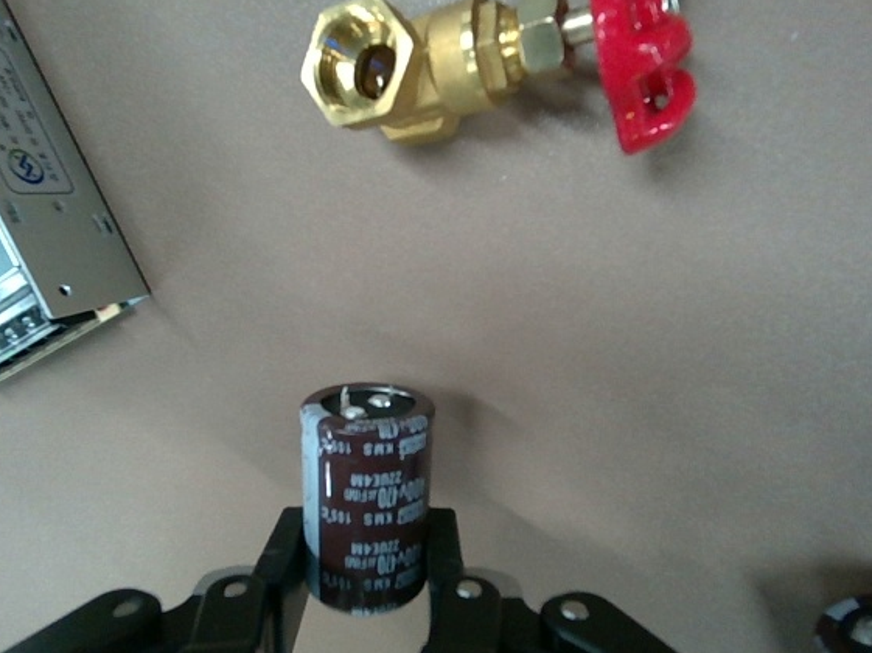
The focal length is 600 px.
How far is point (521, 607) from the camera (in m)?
0.12
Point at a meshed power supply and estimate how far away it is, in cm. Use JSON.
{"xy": [17, 263], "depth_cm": 15.8}
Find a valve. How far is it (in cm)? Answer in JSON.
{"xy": [394, 73], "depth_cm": 12.0}
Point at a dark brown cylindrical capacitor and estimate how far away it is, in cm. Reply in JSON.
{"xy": [366, 431], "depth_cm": 12.9}
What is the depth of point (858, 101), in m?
0.13
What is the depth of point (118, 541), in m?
0.22
